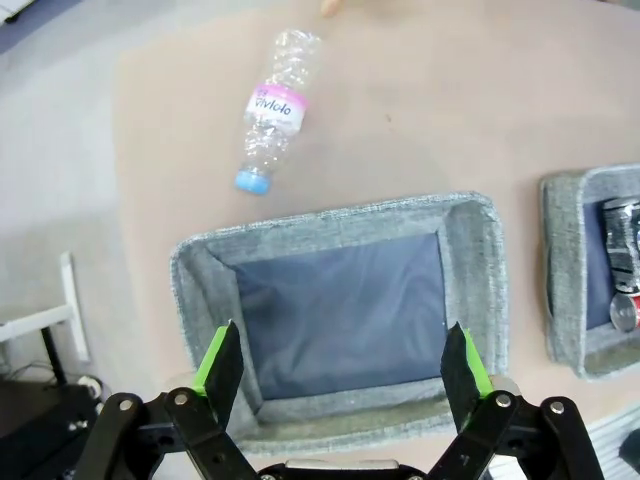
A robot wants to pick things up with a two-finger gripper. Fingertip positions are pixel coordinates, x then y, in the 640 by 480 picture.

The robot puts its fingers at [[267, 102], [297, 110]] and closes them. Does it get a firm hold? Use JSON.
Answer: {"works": false, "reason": "too_narrow"}

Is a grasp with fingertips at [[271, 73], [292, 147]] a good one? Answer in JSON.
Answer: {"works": false, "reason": "finger_hits_object"}

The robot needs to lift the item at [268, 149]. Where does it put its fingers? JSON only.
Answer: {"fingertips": [[246, 105], [315, 119]]}

